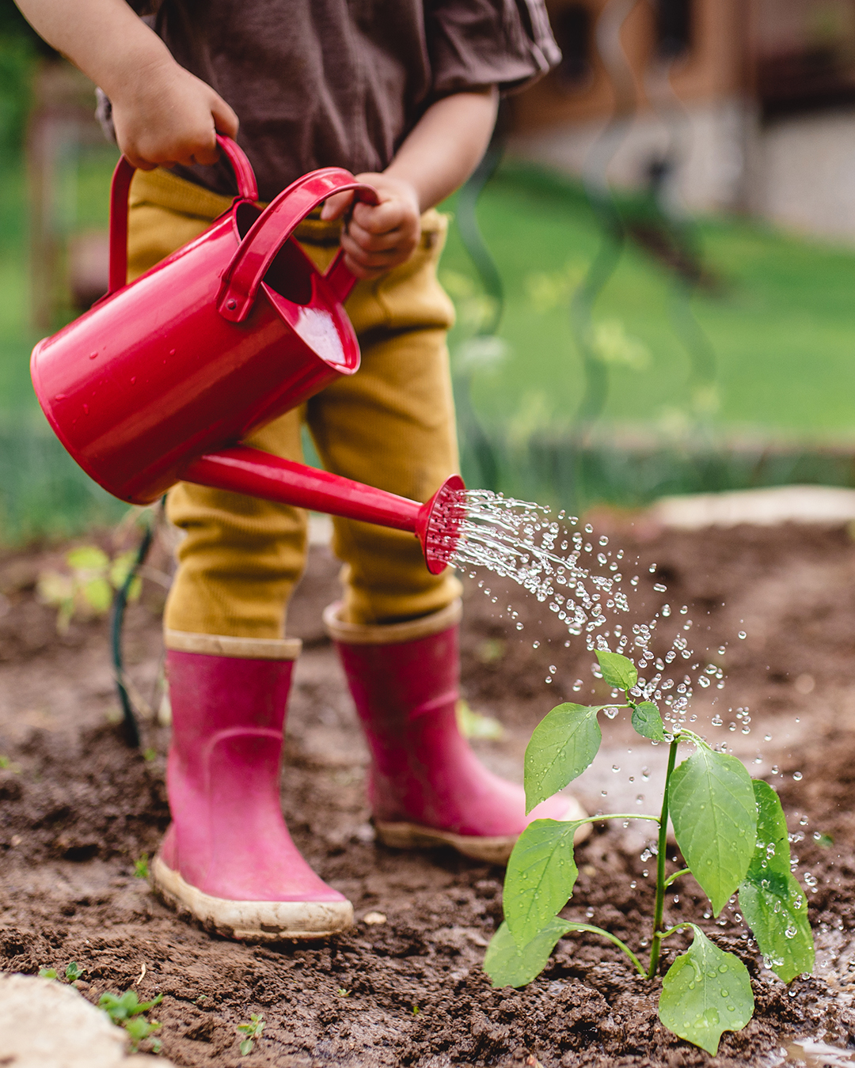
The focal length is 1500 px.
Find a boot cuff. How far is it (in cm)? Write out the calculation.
Pixel: (390, 628)
Edges: (327, 631), (460, 621)
Size in pixels = √((460 - 327)² + (631 - 621)²) = 133 px
True size ≈ 9.4 cm
Depth = focal length · true size / size in pixels = 1500 · 9.4 / 133 = 106.0 cm
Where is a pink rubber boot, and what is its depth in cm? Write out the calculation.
Pixel: (235, 796)
Edges: (211, 635), (256, 941)
Size in pixels = √((256 - 211)² + (941 - 635)²) = 309 px
True size ≈ 20.2 cm
Depth = focal length · true size / size in pixels = 1500 · 20.2 / 309 = 98.1 cm
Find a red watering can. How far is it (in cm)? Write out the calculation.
Pixel: (220, 365)
Edges: (112, 284), (457, 534)
Size in pixels = √((457 - 112)² + (534 - 284)²) = 426 px
True size ≈ 25.1 cm
Depth = focal length · true size / size in pixels = 1500 · 25.1 / 426 = 88.4 cm
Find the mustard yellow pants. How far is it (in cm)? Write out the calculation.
Pixel: (343, 433)
Edges: (283, 634), (321, 225)
Size in pixels = √((321 - 283)² + (634 - 225)²) = 411 px
True size ≈ 28.1 cm
Depth = focal length · true size / size in pixels = 1500 · 28.1 / 411 = 102.6 cm
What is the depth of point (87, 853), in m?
1.038
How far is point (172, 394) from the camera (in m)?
0.877
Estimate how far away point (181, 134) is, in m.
0.881
